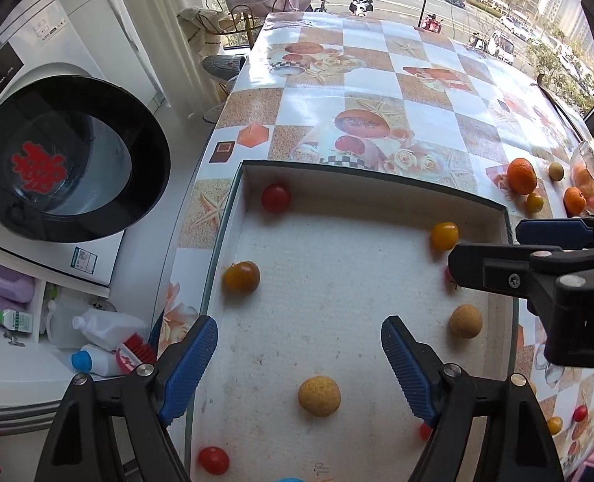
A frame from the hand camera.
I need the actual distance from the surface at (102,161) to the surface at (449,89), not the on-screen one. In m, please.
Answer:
0.767 meters
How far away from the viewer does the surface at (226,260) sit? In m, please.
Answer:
0.163 meters
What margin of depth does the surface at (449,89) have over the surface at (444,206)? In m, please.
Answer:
0.072 meters
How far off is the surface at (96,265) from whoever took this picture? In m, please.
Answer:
0.646 meters
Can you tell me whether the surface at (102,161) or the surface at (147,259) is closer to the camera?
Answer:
the surface at (102,161)
